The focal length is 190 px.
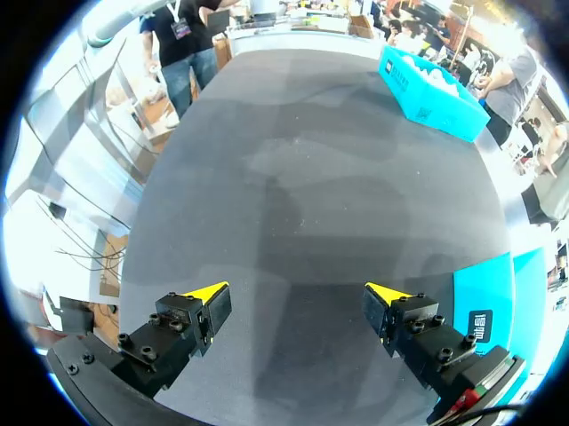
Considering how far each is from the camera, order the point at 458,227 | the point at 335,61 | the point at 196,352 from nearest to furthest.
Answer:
the point at 196,352 < the point at 458,227 < the point at 335,61

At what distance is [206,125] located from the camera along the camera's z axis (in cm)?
38.6

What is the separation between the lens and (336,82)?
1.552 ft

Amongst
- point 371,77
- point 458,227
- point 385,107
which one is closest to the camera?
point 458,227

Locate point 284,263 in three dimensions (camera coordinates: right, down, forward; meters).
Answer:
(-0.018, 0.065, 0.264)

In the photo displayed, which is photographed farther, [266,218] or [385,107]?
[385,107]

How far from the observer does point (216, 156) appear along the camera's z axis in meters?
0.343

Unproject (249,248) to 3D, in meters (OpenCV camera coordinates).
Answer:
(-0.072, 0.045, 0.272)

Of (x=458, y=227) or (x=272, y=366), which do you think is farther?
(x=458, y=227)

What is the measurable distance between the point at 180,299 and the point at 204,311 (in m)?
0.013

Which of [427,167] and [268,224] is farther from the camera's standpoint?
[427,167]

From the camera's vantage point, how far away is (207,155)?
345 mm

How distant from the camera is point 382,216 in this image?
0.293 metres

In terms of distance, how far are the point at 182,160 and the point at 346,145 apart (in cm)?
35.4

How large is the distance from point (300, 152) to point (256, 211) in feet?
0.478

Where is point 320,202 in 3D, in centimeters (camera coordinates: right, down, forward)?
(3.8, -2.5, 30.2)

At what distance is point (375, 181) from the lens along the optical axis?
320mm

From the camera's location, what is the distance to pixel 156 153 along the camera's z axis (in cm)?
102.4

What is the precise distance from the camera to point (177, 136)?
377mm

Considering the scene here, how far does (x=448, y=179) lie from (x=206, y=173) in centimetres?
53.5

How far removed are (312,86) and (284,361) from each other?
64.7cm

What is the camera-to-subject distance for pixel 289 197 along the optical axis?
1.003ft

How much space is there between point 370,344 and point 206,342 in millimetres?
244
